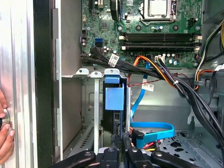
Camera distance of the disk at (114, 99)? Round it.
16 cm
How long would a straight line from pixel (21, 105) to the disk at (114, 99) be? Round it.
29 cm
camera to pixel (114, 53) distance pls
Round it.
29 cm
